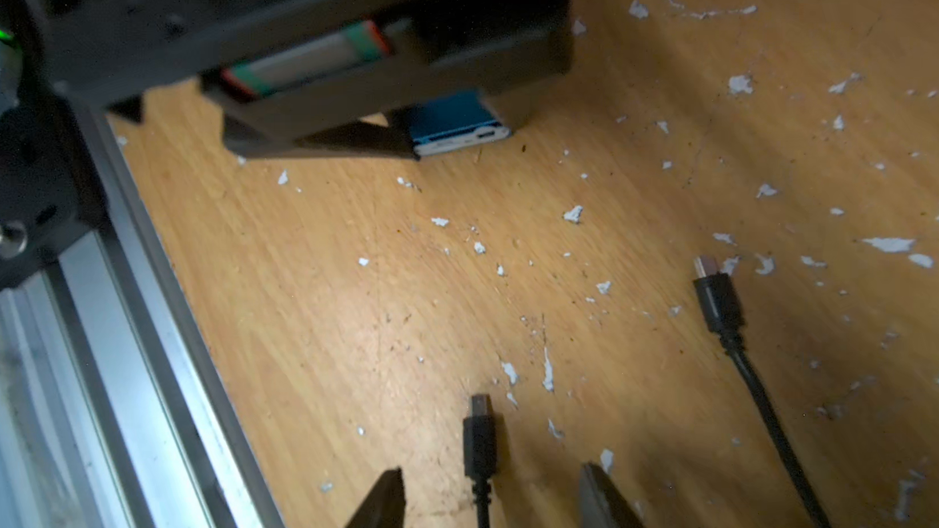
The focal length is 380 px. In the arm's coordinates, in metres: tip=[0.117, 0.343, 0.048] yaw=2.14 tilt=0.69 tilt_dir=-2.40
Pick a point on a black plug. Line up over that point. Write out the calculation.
Black plug: pixel (478, 441)
Where the gripper would land: (498, 452)
Offset right in the image: about -0.007 m
Offset up in the image: about 0.003 m
Image right, in the arm's axes = (cos(yaw), sin(yaw)) = (cos(2.14), sin(2.14)) = (-0.539, 0.842)
Image up, in the arm's axes = (-sin(yaw), cos(yaw)) = (-0.842, -0.539)
Move = offset right * image right + offset up * image up = -0.007 * (-0.539, 0.842) + 0.003 * (-0.842, -0.539) = (0.001, -0.008) m
Goal = tip + move = (0.117, 0.343) + (0.001, -0.008) = (0.118, 0.335) m
Distance to move = sqrt(0.001^2 + (-0.008)^2) = 0.008 m
Already lined up (within 0.02 m)? 0.008 < 0.02, so yes
